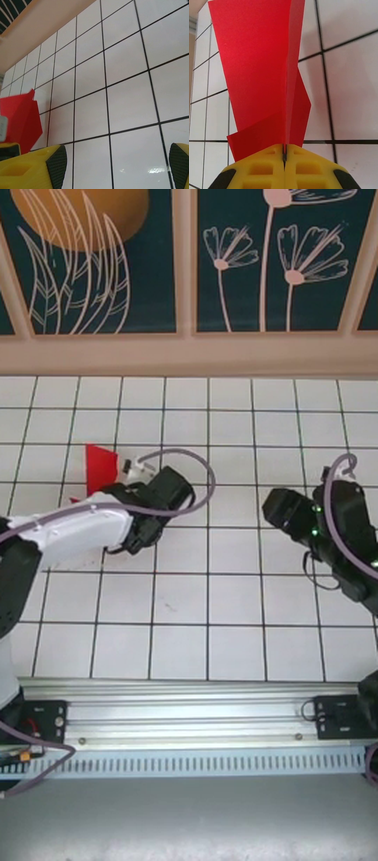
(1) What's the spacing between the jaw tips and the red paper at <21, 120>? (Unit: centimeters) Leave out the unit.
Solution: 33.9
